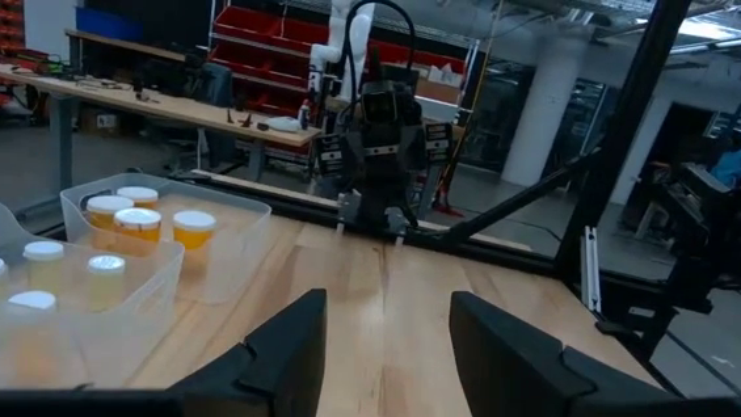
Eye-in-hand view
Centering the tool tip on the small bottle @ column 45, row 251 calls for a sideways translation of 26 centimeters left.
The lateral offset of the white cap @ column 190, row 220 from the gripper fingertips is 19 centimeters left.
For the fingertips to be even with the white cap @ column 190, row 220, the arm must advance 35 centimeters.
